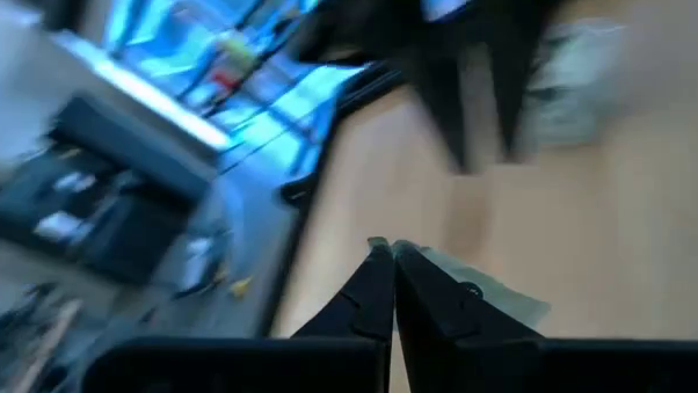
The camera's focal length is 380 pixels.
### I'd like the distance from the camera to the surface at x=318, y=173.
0.6 metres

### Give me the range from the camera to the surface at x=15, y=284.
3.0 metres

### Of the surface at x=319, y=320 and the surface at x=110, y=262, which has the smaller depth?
The surface at x=319, y=320

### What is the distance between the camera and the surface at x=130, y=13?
3.6 metres

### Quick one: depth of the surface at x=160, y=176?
3.9 metres

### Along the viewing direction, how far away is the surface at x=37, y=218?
2.8 metres

